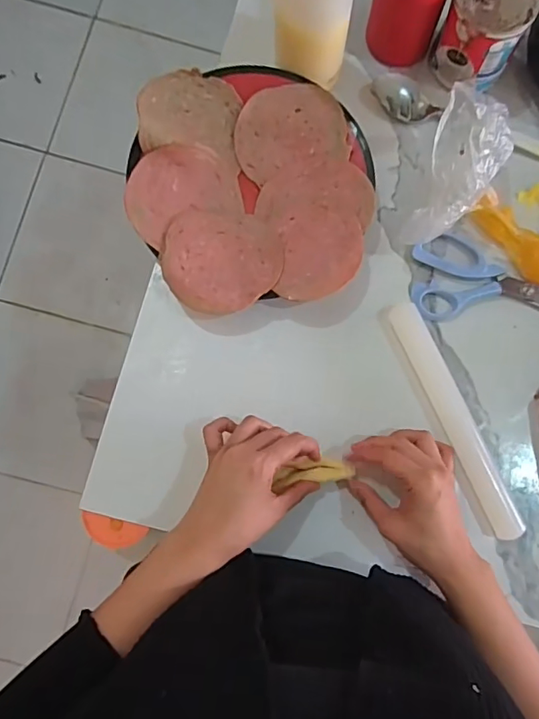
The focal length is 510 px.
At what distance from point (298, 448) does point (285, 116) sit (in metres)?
0.31

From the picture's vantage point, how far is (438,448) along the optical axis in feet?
1.42

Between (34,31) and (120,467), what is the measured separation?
1473 millimetres

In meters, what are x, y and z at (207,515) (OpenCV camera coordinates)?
(-0.047, 0.119, 0.389)

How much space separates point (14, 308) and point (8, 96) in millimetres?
570

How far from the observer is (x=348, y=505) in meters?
0.45

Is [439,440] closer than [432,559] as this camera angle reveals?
No

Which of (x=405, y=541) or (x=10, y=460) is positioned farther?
(x=10, y=460)

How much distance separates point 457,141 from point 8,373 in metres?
1.27

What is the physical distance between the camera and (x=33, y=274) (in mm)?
1385

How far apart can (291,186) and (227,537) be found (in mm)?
318

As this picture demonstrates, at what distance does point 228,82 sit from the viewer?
482mm

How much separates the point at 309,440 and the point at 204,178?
260 mm

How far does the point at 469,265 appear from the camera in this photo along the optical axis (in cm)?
47.3

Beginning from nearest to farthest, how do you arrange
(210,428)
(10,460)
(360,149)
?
(210,428)
(360,149)
(10,460)

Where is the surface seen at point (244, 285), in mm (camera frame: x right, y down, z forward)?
(-21, -64, 452)

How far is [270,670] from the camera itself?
0.25 metres

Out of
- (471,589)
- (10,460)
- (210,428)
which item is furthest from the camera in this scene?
(10,460)

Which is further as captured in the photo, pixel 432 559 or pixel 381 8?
pixel 381 8

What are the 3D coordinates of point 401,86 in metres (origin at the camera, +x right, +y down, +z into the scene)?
(0.128, -0.261, 0.496)

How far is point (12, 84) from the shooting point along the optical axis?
1445 mm

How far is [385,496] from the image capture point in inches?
17.48

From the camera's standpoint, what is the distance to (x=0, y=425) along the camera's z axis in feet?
4.37
